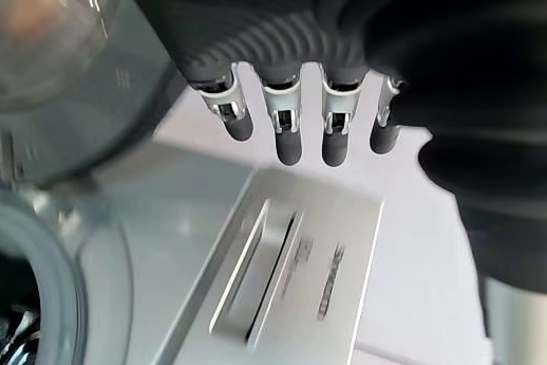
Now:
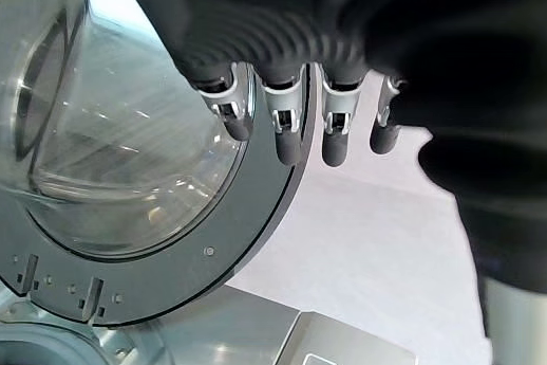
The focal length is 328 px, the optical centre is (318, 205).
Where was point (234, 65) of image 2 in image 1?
on the gripper
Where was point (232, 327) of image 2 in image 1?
[181, 184]
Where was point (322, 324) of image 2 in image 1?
[280, 177]
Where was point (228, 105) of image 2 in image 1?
on the gripper
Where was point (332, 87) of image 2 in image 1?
on the gripper
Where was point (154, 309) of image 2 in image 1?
[82, 166]
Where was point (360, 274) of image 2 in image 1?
hidden
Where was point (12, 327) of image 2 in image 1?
out of view
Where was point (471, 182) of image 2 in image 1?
on the gripper
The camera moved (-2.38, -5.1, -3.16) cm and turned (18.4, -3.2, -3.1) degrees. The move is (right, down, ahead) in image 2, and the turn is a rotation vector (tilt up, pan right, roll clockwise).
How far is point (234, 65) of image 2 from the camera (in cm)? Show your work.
Same point in image 1: it moves with the camera, so can't triangulate
Depth by eye ≈ 10.6 cm
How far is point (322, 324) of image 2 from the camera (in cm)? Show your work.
Same point in image 1: (280, 177)
Lens distortion: small
With the camera's turn undone = (280, 177) rotated by (-18.4, 3.2, 3.1) degrees = (297, 282)
Shift in y = 282 - 324 = -42 px
Pixels from centre = 282 - 205 = 77 px
Depth = (focal length · move down - pixels from centre · move ahead) / shift = (328 · (-5.1) - 77 · (-3.16)) / (-42) = (-1672.8 - (-243.32)) / (-42) = -1429.48 / (-42) = 34.0 cm
